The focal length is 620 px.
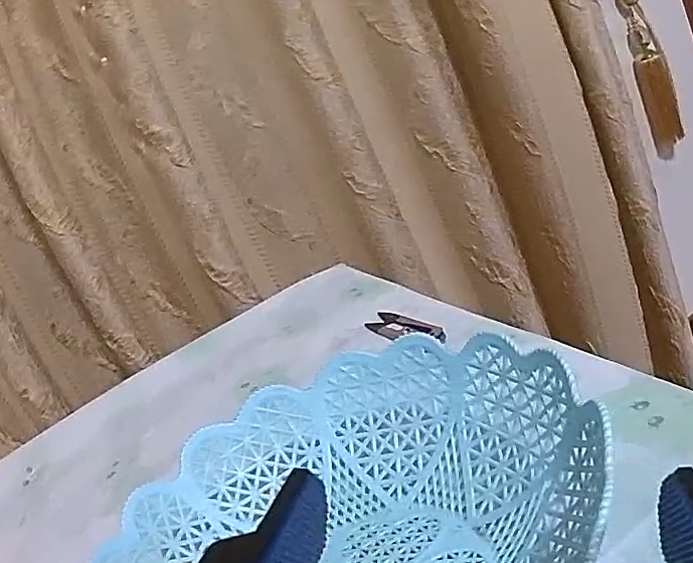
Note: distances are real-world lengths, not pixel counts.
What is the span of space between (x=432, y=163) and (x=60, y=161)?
0.536 metres

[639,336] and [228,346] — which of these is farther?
[639,336]

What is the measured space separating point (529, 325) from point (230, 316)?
47.8 cm

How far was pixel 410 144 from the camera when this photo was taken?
2.924 feet

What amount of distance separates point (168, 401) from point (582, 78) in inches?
29.77

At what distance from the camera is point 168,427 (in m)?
0.479

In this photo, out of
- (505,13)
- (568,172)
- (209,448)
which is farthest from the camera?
(568,172)

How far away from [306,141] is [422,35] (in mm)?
221

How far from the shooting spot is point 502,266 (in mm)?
931

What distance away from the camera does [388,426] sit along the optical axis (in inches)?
11.11

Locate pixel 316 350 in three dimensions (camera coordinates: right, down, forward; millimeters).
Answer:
(-24, 53, 481)

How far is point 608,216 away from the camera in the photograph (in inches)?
36.68

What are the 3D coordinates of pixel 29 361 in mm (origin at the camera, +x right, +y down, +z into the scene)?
(-405, 90, 702)

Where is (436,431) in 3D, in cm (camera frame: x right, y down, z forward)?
(3.9, 6.7, 26.8)

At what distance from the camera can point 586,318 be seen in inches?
37.79

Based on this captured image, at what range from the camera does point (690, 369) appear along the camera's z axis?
1032 mm

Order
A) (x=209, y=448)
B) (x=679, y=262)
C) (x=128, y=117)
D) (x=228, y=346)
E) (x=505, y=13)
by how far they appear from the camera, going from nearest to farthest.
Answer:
1. (x=209, y=448)
2. (x=228, y=346)
3. (x=128, y=117)
4. (x=505, y=13)
5. (x=679, y=262)

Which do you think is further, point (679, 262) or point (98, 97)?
point (679, 262)

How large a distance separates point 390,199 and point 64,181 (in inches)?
18.33

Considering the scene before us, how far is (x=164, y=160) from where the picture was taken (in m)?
0.730

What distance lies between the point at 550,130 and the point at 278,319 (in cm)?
54.3

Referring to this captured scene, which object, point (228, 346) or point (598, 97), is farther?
point (598, 97)

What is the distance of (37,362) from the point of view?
729 millimetres
